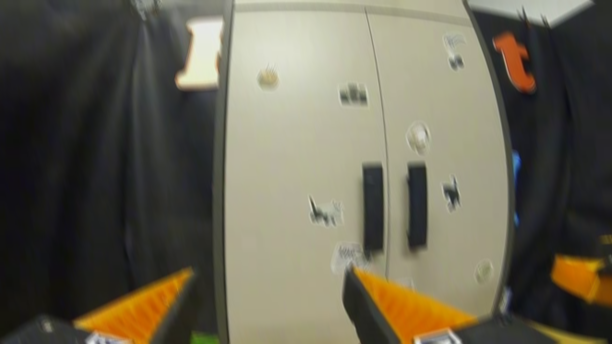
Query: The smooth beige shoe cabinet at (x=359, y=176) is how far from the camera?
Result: Estimated at 41.6 centimeters.
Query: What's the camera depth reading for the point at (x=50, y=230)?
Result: That's 43.9 centimeters.
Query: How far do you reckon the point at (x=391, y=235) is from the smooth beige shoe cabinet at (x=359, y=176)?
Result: About 11.0 centimeters.
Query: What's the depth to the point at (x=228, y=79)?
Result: That's 41.3 centimeters.
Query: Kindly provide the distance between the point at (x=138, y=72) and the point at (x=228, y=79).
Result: That's roughly 59.2 centimeters.
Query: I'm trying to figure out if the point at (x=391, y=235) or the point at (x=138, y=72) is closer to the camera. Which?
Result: Should be the point at (x=391, y=235).
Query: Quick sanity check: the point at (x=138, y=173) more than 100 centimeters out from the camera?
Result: Nope.
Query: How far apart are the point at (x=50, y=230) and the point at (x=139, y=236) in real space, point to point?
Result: Close to 31.9 centimeters.
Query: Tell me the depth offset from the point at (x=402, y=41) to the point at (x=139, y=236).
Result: Around 29.7 centimeters, I think.
